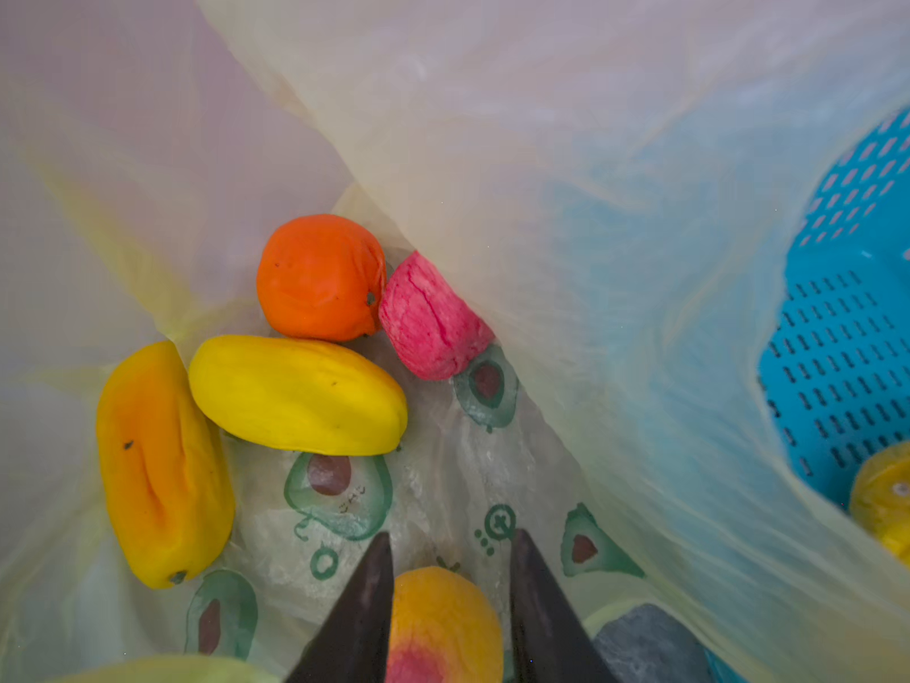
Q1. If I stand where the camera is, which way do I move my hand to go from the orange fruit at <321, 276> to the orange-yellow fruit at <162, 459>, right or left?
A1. left

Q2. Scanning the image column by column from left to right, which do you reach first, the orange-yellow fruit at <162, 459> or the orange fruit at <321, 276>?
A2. the orange-yellow fruit

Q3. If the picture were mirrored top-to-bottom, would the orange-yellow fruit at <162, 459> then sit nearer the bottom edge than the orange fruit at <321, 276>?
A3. no

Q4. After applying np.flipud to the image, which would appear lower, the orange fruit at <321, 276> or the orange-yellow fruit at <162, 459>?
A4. the orange fruit

